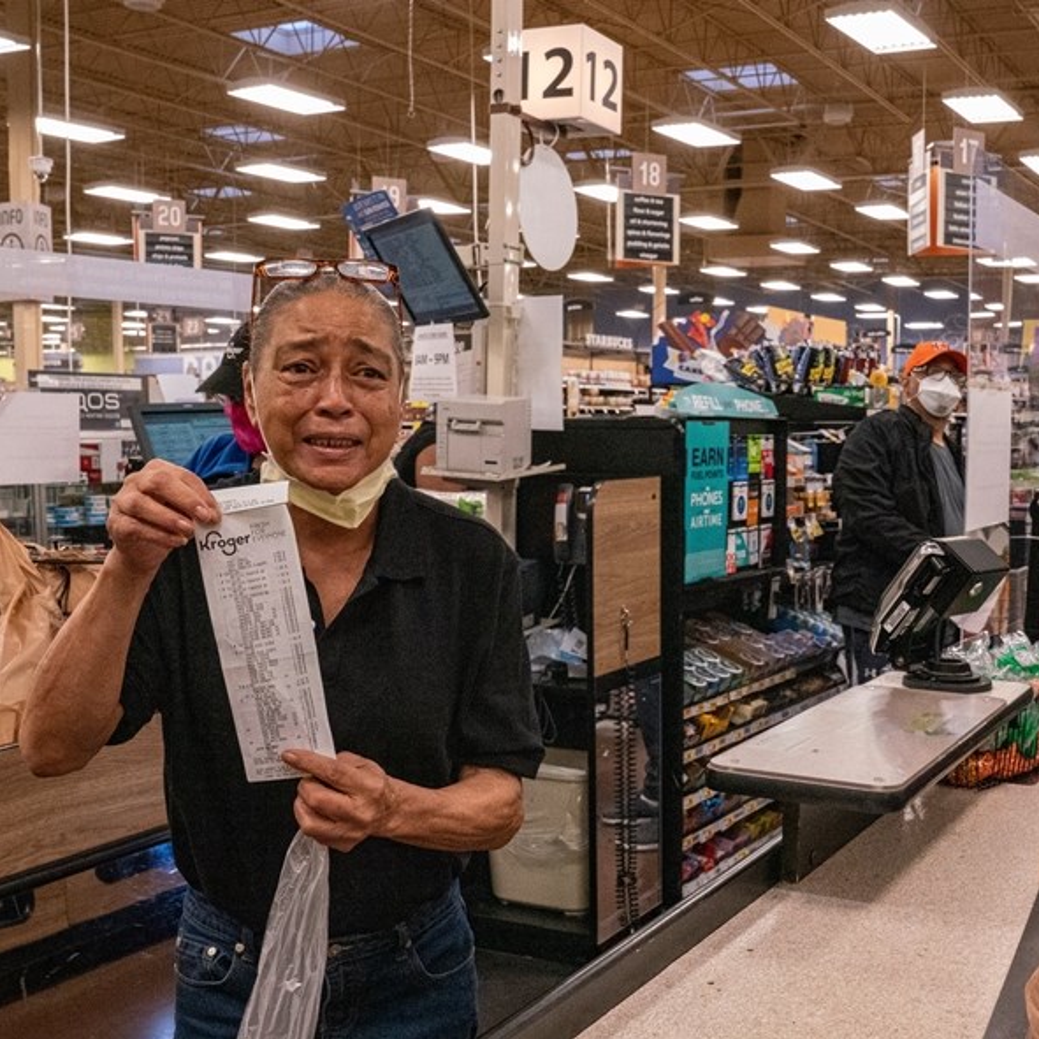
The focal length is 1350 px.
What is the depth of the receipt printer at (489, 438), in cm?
372.1
